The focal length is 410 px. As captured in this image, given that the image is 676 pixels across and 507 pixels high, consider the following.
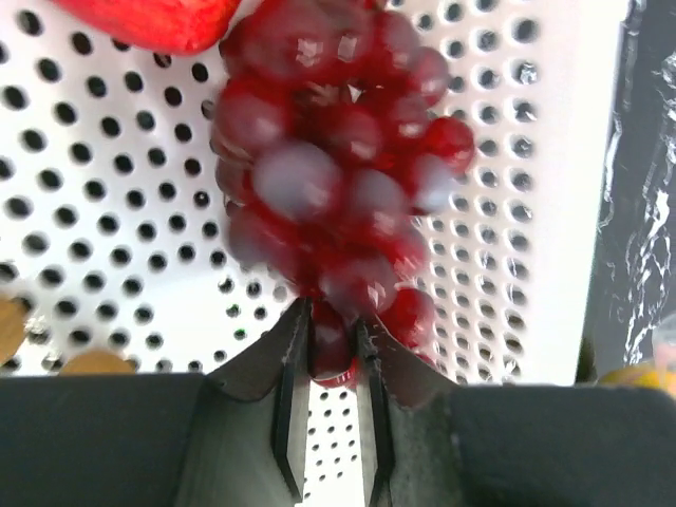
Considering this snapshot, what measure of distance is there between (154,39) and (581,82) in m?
0.11

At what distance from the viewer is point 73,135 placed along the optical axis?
0.12 metres

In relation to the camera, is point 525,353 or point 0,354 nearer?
point 0,354

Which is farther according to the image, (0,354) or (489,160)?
(489,160)

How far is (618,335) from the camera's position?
15.37 inches

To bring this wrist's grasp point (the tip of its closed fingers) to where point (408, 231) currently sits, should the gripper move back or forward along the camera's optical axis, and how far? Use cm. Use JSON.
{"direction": "back", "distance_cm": 2.9}

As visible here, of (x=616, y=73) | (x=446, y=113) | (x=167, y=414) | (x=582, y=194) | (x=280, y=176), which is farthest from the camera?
(x=616, y=73)

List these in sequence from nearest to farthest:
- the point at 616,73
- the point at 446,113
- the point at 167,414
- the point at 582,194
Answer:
the point at 167,414 < the point at 582,194 < the point at 446,113 < the point at 616,73

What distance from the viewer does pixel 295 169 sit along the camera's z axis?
0.10 metres

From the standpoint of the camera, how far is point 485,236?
0.16 m

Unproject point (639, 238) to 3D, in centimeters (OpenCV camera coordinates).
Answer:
(25.8, -1.7, 35.1)

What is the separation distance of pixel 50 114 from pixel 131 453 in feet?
0.42

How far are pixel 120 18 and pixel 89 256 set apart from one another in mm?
81

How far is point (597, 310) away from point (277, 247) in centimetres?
33.6

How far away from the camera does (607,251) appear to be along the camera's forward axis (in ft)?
1.08

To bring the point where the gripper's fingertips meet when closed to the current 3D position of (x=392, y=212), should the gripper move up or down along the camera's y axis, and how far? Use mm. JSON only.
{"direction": "up", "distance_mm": 31}

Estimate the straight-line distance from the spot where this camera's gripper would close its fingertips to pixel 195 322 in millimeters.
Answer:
57

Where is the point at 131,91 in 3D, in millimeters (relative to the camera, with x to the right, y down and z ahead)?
(-66, -53, 130)

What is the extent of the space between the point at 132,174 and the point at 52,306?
0.05 m

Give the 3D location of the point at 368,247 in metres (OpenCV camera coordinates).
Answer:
(0.008, -0.003, 0.116)

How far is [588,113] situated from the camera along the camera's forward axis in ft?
0.39

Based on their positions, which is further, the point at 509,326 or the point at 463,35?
the point at 509,326

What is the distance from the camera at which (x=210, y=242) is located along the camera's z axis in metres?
0.16

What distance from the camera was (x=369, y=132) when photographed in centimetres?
11.0

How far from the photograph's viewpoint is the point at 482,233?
0.16 m

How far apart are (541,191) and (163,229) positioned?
13.1cm

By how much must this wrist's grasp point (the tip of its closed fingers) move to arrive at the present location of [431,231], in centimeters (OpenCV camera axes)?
(4.2, -3.1, 3.2)
